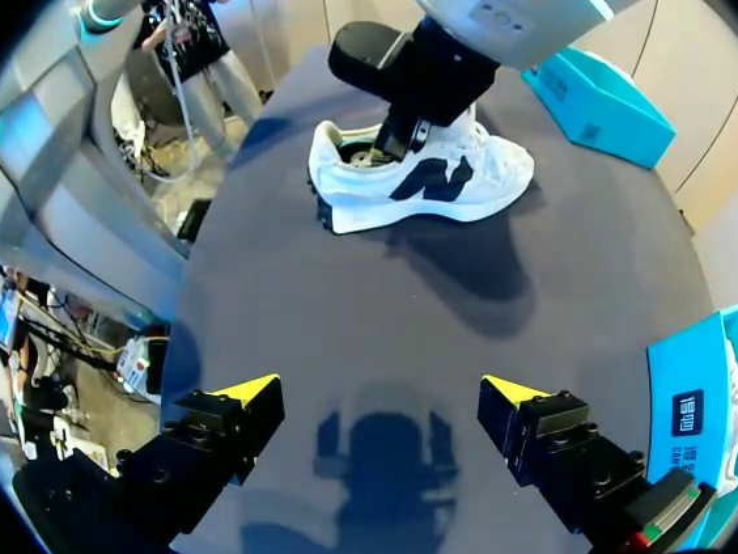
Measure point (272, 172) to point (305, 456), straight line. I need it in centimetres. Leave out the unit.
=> 38.9
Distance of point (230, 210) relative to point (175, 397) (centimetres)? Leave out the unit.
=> 27.3
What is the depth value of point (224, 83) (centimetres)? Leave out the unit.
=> 109.7
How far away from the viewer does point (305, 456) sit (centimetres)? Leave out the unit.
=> 22.5
